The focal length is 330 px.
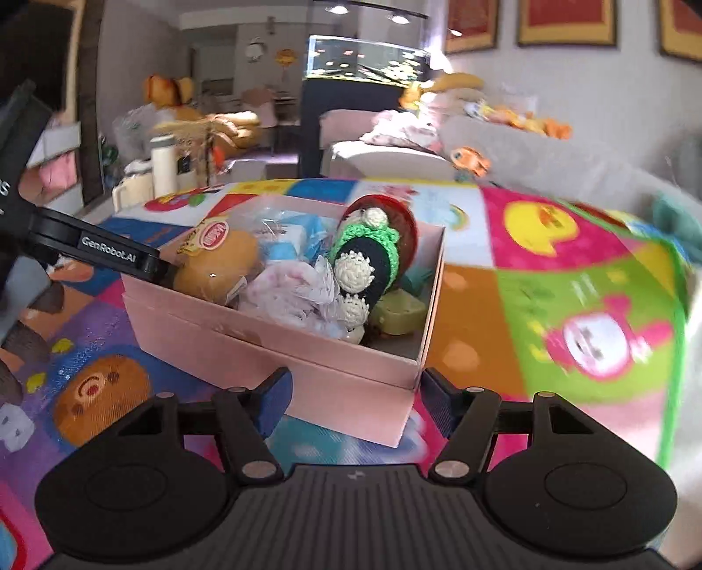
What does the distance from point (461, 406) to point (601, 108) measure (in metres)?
1.461

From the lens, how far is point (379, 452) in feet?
0.556

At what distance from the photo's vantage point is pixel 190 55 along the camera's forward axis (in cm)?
377.6

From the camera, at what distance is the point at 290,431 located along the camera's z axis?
17.7 centimetres

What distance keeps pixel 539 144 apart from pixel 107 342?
1392 millimetres

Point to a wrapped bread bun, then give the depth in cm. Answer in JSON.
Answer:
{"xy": [220, 263], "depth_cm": 19.5}

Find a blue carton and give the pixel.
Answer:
(290, 239)

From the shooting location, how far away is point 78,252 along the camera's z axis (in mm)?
143

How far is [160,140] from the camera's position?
0.618 metres

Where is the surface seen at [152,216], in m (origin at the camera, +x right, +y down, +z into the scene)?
(-0.311, -0.124, 0.422)

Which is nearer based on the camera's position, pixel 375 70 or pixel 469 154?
pixel 469 154

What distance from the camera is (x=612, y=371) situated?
0.218 metres

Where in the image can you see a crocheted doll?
(369, 259)

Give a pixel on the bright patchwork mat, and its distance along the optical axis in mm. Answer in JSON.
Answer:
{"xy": [566, 281], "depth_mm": 327}

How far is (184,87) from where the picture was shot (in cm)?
196.1

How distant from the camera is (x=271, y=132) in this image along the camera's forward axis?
3510 millimetres

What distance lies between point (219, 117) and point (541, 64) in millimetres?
2100

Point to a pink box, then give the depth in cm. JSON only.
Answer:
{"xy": [281, 347], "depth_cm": 14.1}

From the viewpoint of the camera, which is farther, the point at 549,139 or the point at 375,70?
the point at 375,70

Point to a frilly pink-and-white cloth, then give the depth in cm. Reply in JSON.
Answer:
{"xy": [294, 290], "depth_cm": 17.4}

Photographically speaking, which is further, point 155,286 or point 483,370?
point 483,370

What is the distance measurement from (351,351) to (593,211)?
49.8 cm

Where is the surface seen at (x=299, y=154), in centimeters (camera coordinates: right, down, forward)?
(-41.8, -106.5, 227.3)
